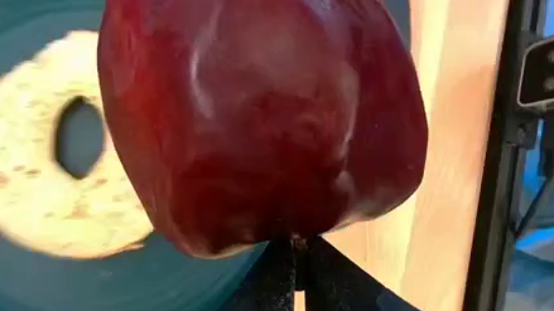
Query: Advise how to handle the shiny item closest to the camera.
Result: Grip gently to avoid bruising it.
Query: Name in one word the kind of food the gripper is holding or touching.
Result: Fruit
Query: Identify whichever of the dark red fruit located at 260,100 and the spot at pixel 478,236 lies farther from the camera.
Result: the spot at pixel 478,236
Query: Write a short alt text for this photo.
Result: A shiny dark red fruit is held up close above a dark teal plate with a pale ring-shaped item on it.
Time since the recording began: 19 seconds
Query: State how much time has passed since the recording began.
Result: 19 seconds have passed since the recording began.
Query: the spot at pixel 261,117 vs the spot at pixel 453,236, which is further away
Result: the spot at pixel 453,236
Query: What's the depth of the spot at pixel 377,42 in this frame, in m?
Result: 0.083 m
